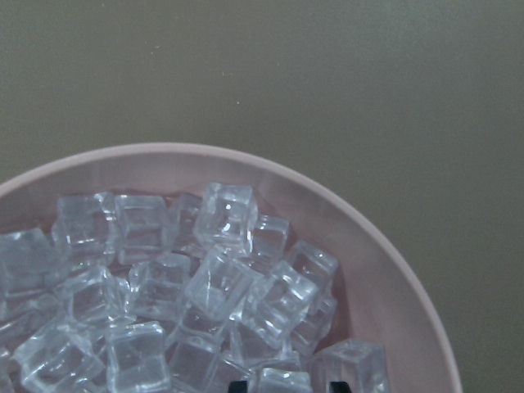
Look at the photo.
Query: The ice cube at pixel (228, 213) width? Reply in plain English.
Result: 2.4 cm, roughly.
